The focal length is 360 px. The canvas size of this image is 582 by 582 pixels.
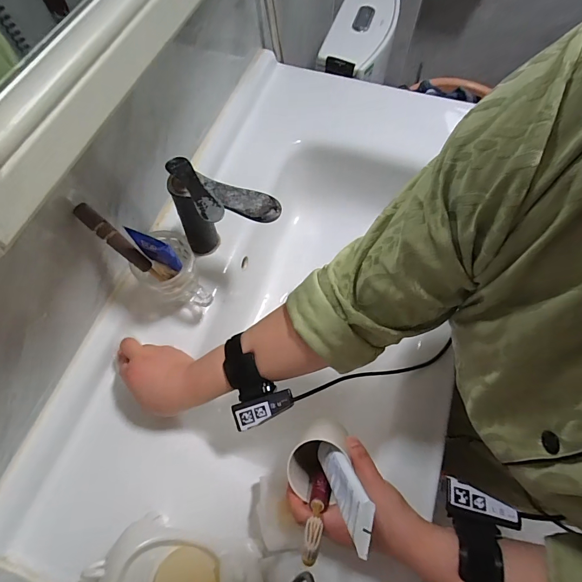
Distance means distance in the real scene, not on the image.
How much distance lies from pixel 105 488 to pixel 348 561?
319mm

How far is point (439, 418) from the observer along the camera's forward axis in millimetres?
460

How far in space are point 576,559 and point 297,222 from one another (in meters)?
0.603

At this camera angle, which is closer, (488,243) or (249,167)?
(488,243)

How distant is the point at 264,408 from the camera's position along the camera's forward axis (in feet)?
1.339

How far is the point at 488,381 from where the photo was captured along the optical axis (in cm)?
30.5

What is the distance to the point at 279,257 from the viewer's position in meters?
0.743

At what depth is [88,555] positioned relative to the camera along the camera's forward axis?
0.430 metres

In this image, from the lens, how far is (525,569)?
32.6cm

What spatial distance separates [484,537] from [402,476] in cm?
10.7

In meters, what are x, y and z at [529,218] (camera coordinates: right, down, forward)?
(0.143, -0.044, 0.216)

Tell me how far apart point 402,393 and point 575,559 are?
218 millimetres

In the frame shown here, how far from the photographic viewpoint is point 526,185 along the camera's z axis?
0.685ft

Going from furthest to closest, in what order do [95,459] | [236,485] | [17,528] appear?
1. [236,485]
2. [95,459]
3. [17,528]

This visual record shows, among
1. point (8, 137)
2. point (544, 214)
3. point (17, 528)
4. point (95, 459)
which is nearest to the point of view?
point (8, 137)

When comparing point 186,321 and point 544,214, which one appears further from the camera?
point 186,321

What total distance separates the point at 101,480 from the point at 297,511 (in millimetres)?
276

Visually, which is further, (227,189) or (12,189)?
(227,189)

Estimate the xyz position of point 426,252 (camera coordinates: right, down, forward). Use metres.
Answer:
(0.106, -0.030, 0.282)

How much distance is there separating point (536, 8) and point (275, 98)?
3.886 ft

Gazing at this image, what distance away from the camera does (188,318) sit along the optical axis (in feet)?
1.745

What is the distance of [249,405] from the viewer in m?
0.408

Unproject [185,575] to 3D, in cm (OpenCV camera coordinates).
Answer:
(-10.7, 28.7, 36.4)
